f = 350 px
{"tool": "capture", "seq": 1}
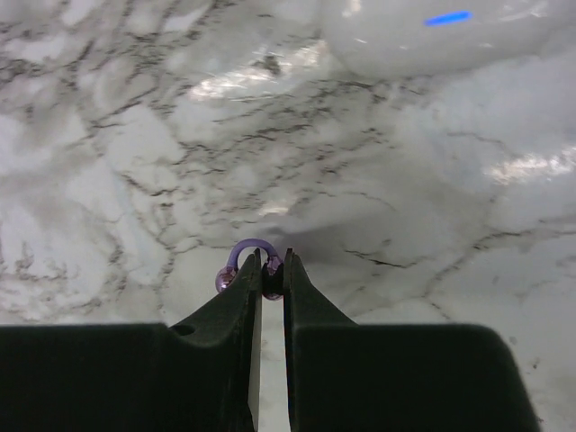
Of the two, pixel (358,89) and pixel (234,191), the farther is pixel (234,191).
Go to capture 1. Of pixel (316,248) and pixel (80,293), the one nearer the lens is pixel (316,248).
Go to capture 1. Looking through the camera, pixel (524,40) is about 86 mm away.
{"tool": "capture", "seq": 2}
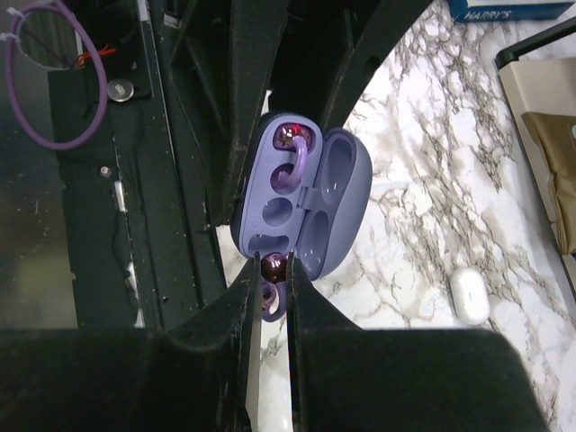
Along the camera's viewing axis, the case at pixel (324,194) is 145 mm out.
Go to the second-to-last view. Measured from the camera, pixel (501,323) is 139 mm away.
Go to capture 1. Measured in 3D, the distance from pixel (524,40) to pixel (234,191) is 112 mm.
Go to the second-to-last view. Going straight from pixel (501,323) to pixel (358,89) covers 107 mm.
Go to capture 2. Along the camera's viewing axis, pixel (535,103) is 482 mm out.
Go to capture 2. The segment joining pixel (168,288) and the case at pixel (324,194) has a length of 294 mm.
